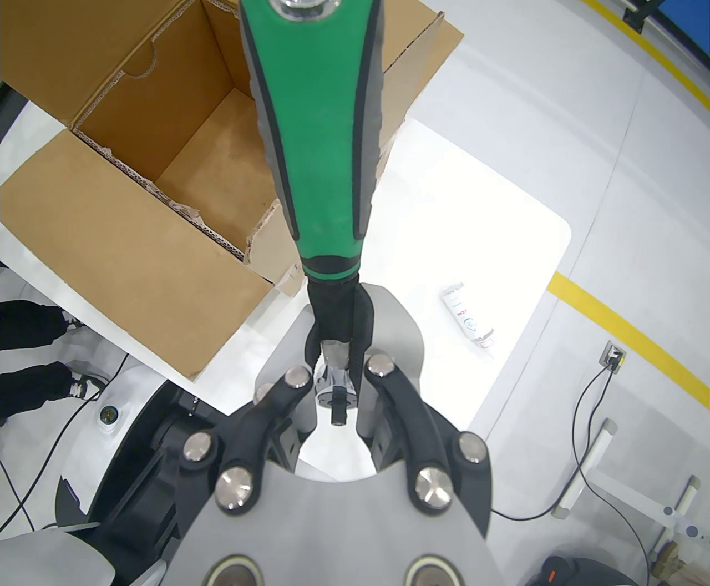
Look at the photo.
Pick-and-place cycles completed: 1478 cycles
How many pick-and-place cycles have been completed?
A total of 1478 cycles have been completed.
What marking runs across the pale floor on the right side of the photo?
A solid yellow stripe
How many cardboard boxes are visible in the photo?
One cardboard box
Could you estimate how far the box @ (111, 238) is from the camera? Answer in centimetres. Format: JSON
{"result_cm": 26.1}
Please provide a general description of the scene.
A robotic gripper holds a tool with a green and grey handle above a white table. An open cardboard box and a small white tube rest on the table. The surrounding floor is pale, with yellow lines, black cables and a person's lower legs in view.
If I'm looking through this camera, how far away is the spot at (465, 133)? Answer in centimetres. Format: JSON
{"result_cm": 118.0}
